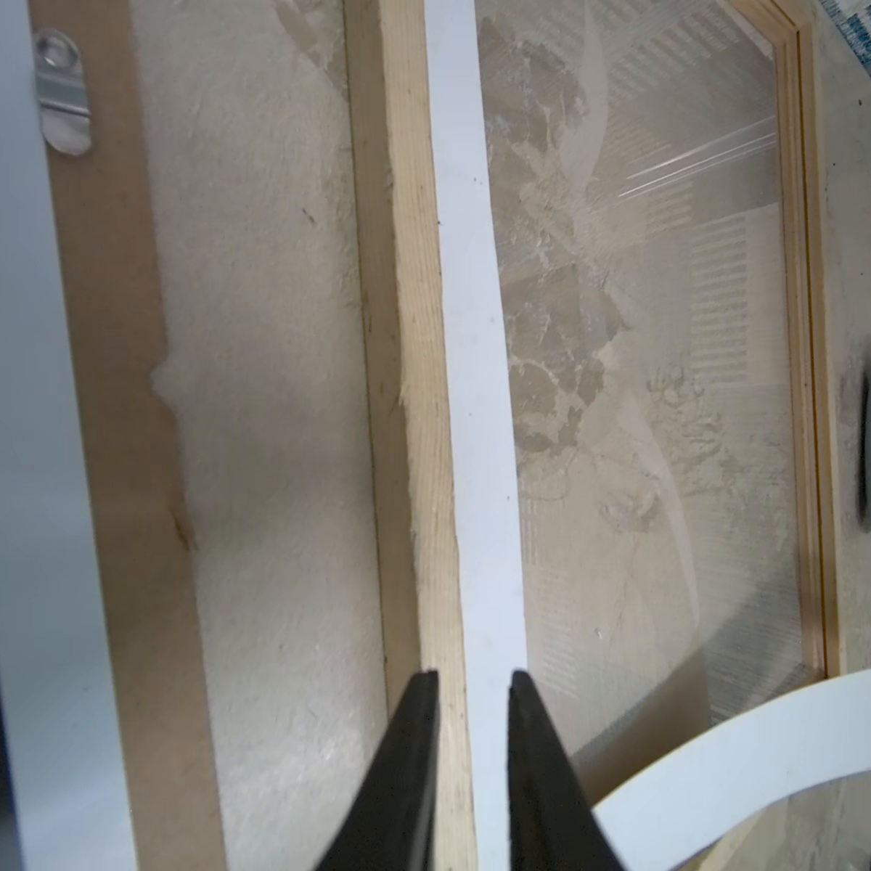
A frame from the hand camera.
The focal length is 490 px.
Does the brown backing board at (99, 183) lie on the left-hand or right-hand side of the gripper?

Left, judging by the image.

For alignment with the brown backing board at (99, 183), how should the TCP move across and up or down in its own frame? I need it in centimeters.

Shift 7.6 cm left and 8.4 cm up.

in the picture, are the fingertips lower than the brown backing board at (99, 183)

Yes.

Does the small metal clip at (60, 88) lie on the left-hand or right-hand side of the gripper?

Left, judging by the image.

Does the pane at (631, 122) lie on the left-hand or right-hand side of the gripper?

Right, judging by the image.

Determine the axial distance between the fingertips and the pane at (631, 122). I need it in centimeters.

19.5 cm more.

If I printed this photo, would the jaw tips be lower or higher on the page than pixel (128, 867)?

In the photo, the jaw tips appear higher than pixel (128, 867).

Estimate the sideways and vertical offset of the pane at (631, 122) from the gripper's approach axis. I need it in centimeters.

It's 7.7 cm right and 10.2 cm up in the gripper's frame.

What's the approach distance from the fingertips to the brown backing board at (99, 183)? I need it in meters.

Approx. 0.052 m.

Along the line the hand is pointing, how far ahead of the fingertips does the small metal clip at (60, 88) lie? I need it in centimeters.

Close to 5.6 cm.

